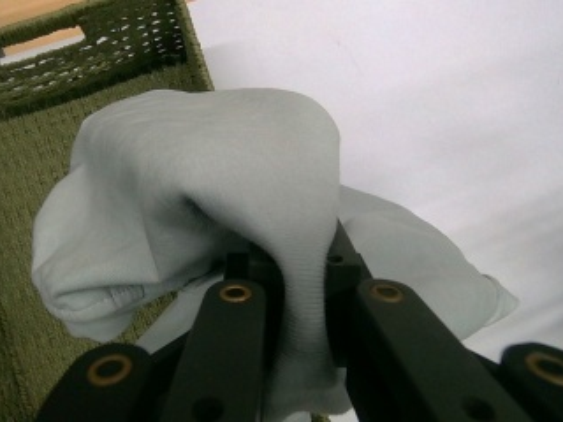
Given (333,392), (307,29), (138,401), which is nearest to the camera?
(138,401)

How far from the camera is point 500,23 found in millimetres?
467

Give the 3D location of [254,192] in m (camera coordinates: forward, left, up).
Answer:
(0.089, 0.007, 0.004)

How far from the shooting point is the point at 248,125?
0.350 feet

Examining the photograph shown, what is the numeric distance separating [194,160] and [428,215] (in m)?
0.38

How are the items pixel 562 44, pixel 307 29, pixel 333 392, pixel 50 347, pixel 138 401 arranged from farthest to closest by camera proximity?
pixel 562 44 → pixel 307 29 → pixel 50 347 → pixel 333 392 → pixel 138 401

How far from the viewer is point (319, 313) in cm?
8.4

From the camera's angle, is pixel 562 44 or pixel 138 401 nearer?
pixel 138 401

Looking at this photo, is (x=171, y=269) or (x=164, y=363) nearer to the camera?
(x=164, y=363)

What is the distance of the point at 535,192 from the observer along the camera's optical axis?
17.74 inches

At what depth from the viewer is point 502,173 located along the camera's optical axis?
44.7cm

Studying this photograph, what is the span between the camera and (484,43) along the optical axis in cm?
46.1

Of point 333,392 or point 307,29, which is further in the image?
point 307,29

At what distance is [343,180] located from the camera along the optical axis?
418 millimetres

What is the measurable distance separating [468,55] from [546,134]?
0.415 feet

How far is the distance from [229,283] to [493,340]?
436 millimetres

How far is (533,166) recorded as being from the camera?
454 mm

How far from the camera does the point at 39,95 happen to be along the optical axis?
13.94 inches

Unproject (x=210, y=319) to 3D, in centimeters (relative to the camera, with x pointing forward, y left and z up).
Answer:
(6.6, 1.3, -1.9)

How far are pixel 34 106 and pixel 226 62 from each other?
0.20 meters

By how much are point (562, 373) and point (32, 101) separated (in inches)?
17.14

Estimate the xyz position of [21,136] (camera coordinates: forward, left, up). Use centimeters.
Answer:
(36.4, 26.3, 7.6)

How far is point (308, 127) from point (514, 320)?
0.43m
